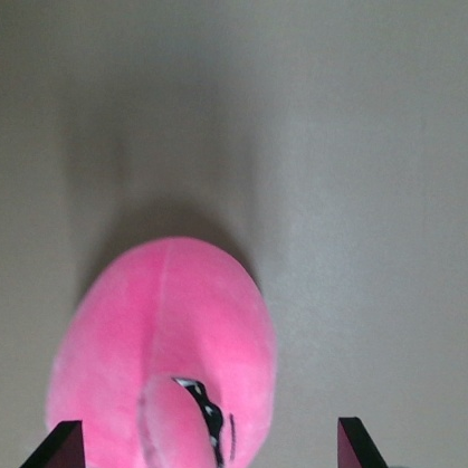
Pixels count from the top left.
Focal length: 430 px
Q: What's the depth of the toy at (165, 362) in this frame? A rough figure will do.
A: About 9 inches
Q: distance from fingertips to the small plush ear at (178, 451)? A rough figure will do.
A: About 1 inch
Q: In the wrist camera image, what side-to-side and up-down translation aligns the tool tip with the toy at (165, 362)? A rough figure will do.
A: 1 inch to the left / 0 inches up
